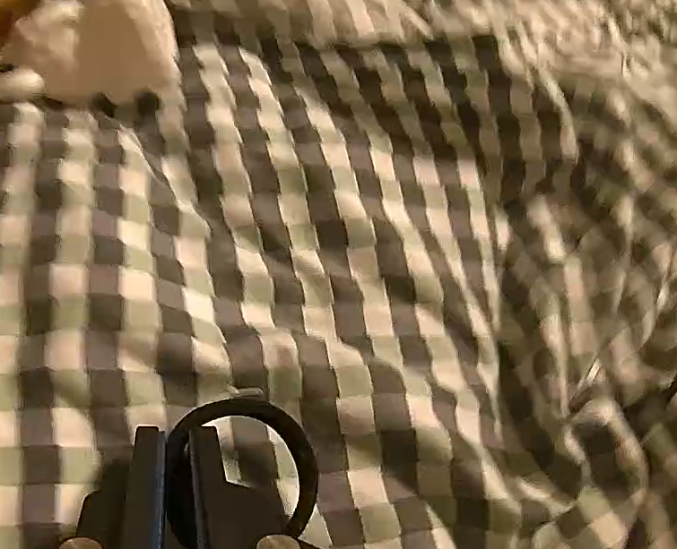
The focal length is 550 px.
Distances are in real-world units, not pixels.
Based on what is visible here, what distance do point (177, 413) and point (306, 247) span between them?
73 millimetres

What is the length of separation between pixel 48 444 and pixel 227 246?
86 mm

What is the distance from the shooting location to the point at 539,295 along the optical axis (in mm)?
193

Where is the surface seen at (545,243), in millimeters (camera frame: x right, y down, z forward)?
(83, -13, 208)

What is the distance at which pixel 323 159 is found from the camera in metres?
0.200

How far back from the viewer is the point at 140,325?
0.141 meters

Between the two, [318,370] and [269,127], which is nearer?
[318,370]

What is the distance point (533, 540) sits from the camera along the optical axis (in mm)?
144

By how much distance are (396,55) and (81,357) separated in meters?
0.177

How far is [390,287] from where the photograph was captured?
0.186m

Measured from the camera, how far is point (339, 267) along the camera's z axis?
183 millimetres

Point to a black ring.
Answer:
(286, 453)

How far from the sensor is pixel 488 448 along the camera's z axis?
157 mm

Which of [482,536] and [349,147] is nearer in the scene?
[482,536]

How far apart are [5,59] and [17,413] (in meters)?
0.144

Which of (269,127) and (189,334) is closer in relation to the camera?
(189,334)

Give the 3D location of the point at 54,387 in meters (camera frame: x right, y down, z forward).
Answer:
(-0.070, 0.029, 0.124)

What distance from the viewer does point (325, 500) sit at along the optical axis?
13.5cm
